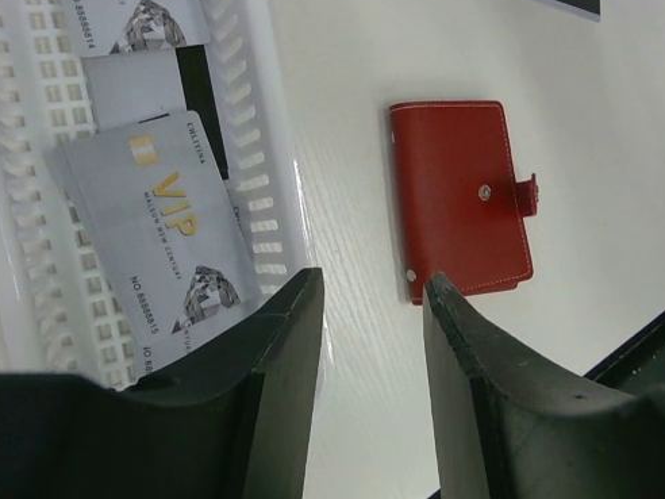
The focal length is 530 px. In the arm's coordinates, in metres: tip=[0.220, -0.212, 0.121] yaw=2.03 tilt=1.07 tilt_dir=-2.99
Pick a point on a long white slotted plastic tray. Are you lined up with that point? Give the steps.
Long white slotted plastic tray: at (15, 81)
Where the gripper would land if it went straight down: (261, 285)
Offset right in the picture ≈ -0.099 m
Offset up in the picture ≈ 0.077 m
Picture right, in the arm's axes = (cos(yaw), sin(yaw)) = (cos(2.03), sin(2.03)) = (-0.443, 0.896)
Picture up, in the arm's axes = (-sin(yaw), cos(yaw)) = (-0.896, -0.443)
Move = offset right × picture right + offset up × picture up = -0.099 × (-0.443, 0.896) + 0.077 × (-0.896, -0.443) = (-0.025, -0.123) m
Goal = tip + move = (0.220, -0.212) + (-0.025, -0.123) = (0.195, -0.335) m
Distance to move = √((-0.025)² + (-0.123)²) = 0.126 m
Lined up (within 0.02 m)? 0.126 ≥ 0.02, so no
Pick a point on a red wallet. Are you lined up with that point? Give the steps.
Red wallet: at (462, 200)
Where the gripper would land if it went straight down: (261, 285)
Offset right in the picture ≈ 0.107 m
Offset up in the picture ≈ 0.044 m
Picture right, in the arm's axes = (cos(yaw), sin(yaw)) = (cos(2.03), sin(2.03)) = (-0.443, 0.896)
Picture up, in the arm's axes = (-sin(yaw), cos(yaw)) = (-0.896, -0.443)
Move = offset right × picture right + offset up × picture up = 0.107 × (-0.443, 0.896) + 0.044 × (-0.896, -0.443) = (-0.087, 0.076) m
Goal = tip + move = (0.220, -0.212) + (-0.087, 0.076) = (0.133, -0.136) m
Distance to move = √((-0.087)² + 0.076²) = 0.116 m
Lined up (within 0.02 m)? 0.116 ≥ 0.02, so no
